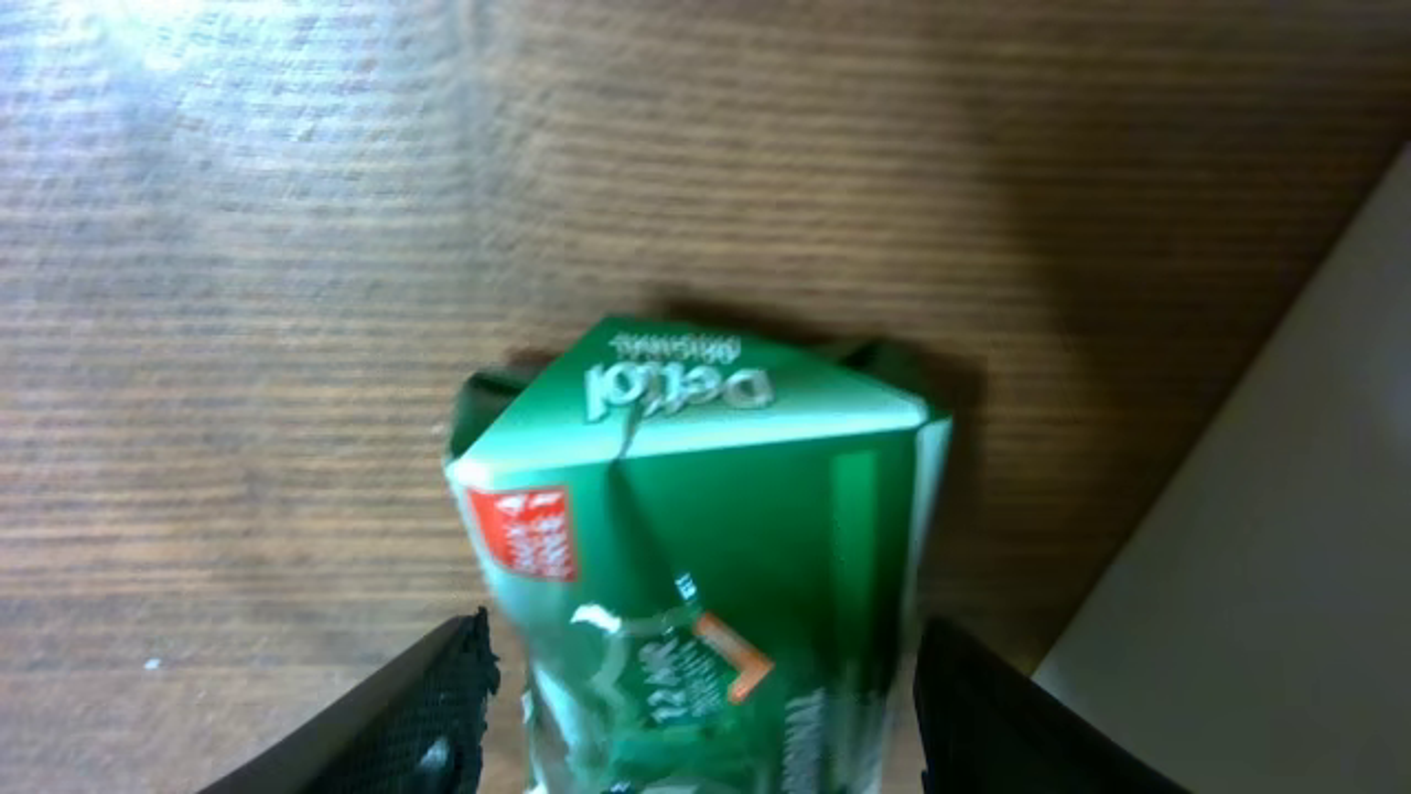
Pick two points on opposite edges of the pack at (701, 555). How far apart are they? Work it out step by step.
True size ≈ 5.3 cm
Endpoints: (477, 555), (918, 555)
Size in pixels = 918 − 477 = 441 px
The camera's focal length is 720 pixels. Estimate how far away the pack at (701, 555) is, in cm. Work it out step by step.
Depth = focal length × true size ÷ size in pixels = 720 × 5.3 ÷ 441 = 8.7 cm
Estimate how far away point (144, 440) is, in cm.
10.2
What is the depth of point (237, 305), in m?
0.093
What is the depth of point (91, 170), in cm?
8.4
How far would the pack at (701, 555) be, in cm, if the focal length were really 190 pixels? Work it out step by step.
Depth = focal length × true size ÷ size in pixels = 190 × 5.3 ÷ 441 = 2.3 cm
